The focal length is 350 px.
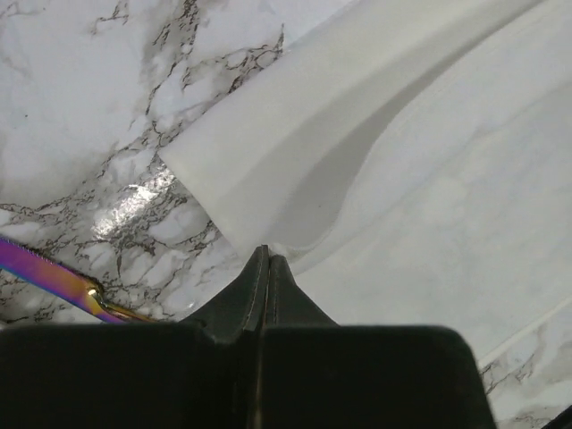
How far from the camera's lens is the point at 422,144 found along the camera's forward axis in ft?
0.809

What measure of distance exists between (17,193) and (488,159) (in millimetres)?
320

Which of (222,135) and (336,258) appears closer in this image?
(222,135)

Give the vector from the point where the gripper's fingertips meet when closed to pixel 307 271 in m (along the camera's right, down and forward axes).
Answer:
(0.020, 0.019, 0.106)

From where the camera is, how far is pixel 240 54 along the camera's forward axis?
0.215 meters

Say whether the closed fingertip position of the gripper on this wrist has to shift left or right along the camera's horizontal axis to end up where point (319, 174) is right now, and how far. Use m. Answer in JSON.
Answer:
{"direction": "right", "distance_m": 0.028}

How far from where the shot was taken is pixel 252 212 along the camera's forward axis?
238 millimetres

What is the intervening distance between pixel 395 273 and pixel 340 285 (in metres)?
0.044

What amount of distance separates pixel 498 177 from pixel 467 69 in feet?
0.275

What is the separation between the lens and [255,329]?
7.6cm

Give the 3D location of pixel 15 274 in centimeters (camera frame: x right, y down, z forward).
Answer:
(-17.2, 3.5, 21.8)

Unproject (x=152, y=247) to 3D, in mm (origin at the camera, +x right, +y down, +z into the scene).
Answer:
(-91, 19, 233)

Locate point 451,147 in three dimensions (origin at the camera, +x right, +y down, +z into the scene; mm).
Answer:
(118, -52, 251)

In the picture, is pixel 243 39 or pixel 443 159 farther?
pixel 443 159

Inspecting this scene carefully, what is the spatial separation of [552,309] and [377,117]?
0.771ft

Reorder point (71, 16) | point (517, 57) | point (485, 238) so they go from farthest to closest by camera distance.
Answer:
point (485, 238)
point (517, 57)
point (71, 16)

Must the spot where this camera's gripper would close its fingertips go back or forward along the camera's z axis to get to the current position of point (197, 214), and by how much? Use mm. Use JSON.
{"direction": "forward", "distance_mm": 84}

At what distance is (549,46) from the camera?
0.803 feet

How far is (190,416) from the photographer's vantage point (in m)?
0.039

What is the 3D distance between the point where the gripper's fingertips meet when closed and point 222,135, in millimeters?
109

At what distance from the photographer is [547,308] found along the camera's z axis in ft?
0.987

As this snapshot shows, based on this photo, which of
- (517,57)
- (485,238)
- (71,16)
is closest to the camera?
(71,16)

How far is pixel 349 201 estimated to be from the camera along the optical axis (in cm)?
24.6

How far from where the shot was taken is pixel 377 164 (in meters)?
0.244

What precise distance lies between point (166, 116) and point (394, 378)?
8.60 inches

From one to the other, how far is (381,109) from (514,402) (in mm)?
296

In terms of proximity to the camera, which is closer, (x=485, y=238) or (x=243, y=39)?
(x=243, y=39)
